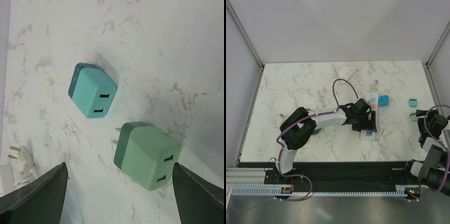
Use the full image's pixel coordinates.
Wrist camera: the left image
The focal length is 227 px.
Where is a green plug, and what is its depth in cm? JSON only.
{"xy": [146, 155], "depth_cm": 16.6}
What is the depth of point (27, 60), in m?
0.405
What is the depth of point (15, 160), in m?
0.525
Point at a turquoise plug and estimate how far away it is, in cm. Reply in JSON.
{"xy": [93, 90], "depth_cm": 21.3}
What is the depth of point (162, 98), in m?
0.183
